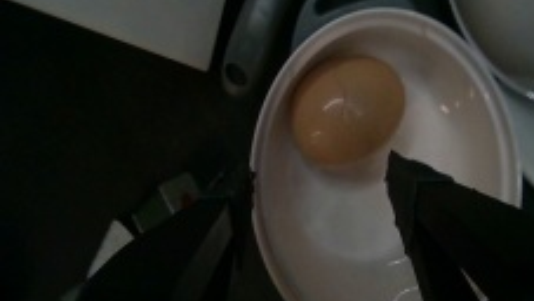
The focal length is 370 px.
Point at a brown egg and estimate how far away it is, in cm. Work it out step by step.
Position in the image: (344, 109)
Edges: (292, 111), (403, 111)
Apparent size = 403 − 292 = 111 px
Real size ≈ 5.5 cm
Distance = focal length × real size ÷ apparent size = 370 × 5.5 ÷ 111 = 18.3 cm
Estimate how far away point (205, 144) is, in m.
0.223
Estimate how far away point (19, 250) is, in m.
0.249
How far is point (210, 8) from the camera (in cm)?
19.2
